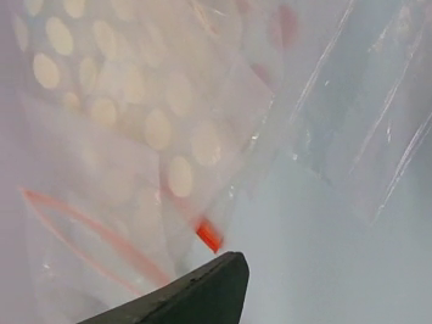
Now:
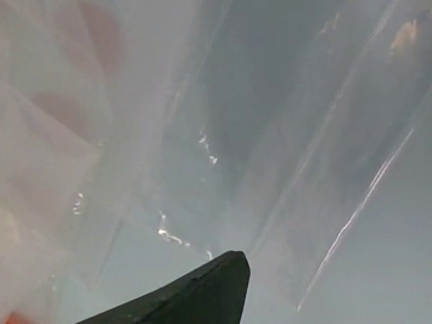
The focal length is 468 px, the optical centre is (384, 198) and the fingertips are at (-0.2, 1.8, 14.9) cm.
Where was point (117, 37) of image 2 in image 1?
[294, 24]
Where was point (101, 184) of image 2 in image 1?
[270, 121]
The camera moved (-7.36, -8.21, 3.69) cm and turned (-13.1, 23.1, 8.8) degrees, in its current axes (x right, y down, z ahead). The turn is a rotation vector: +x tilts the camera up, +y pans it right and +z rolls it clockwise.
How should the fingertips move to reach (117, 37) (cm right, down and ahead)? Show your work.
Same point in image 1: (294, 24)
Lens distortion: small
With the camera's turn undone = (294, 24) rotated by (13.1, -23.1, -8.8) degrees = (-11, -129)
Disparity in y = -129 − 37 = -166 px
Pixels from centre = -129 − 198 = -327 px
Depth = (focal length × move down − pixels from centre × move ahead) / disparity = (468 × (-8.21) − (-327) × 3.69) / (-166) = (-3842.28 − (-1206.63)) / (-166) = -2635.65 / (-166) = 15.9 cm
Right of the camera = (x − centre x) × depth / focal length = (117 − 384) × 15.9 / 468 = -9.1 cm
Down from the camera = (y − centre y) × depth / focal length = (37 − 198) × 15.9 / 468 = -5.5 cm
Offset = (right, down, depth) − fingertips = (-9.1, -5.5, 15.9) − (-0.2, 1.8, 14.9) = (-8.9, -7.3, 1.0) cm
Between the fingers? no
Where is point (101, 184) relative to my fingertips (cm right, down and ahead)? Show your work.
Same point in image 1: (270, 121)
Lens distortion: small
With the camera's turn undone = (270, 121) rotated by (13.1, -23.1, -8.8) degrees = (-10, 14)
Disparity in y = 14 − 184 = -170 px
Pixels from centre = 14 − 198 = -184 px
Depth = (focal length × move down − pixels from centre × move ahead) / disparity = (468 × (-8.21) − (-184) × 3.69) / (-170) = (-3842.28 − (-678.96)) / (-170) = -3163.32 / (-170) = 18.6 cm
Right of the camera = (x − centre x) × depth / focal length = (101 − 384) × 18.6 / 468 = -11.2 cm
Down from the camera = (y − centre y) × depth / focal length = (184 − 198) × 18.6 / 468 = -0.6 cm
Offset = (right, down, depth) − fingertips = (-11.2, -0.6, 18.6) − (-0.2, 1.8, 14.9) = (-11.0, -2.4, 3.7) cm
Between the fingers? no
